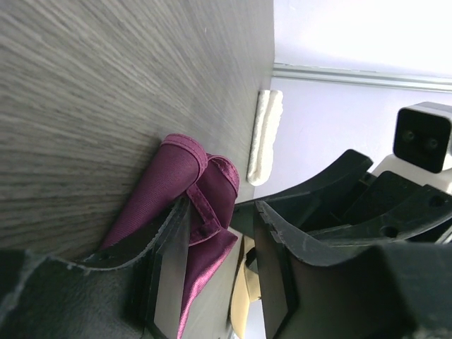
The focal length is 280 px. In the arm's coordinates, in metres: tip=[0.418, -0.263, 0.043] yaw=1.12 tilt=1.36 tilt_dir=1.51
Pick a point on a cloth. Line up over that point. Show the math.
Cloth: at (181, 169)
Where the gripper would land: (220, 204)
Error right in the image ≈ -0.017 m
Error up in the image ≈ 0.028 m
Image right, in the arm's axes = (cos(yaw), sin(yaw)) = (cos(1.12), sin(1.12)) = (0.436, 0.900)
Image up, in the arm's axes = (-sin(yaw), cos(yaw)) = (-0.900, 0.436)
Move = error right · image right + error up · image up = -0.017 · (0.436, 0.900) + 0.028 · (-0.900, 0.436) = (-0.033, -0.003) m
New position = tip + move = (0.418, -0.263) + (-0.033, -0.003) = (0.385, -0.266) m
Length of the move = √((-0.033)² + (-0.003)²) = 0.033 m
Lined up already (within 0.02 m)? 0.033 ≥ 0.02, so no
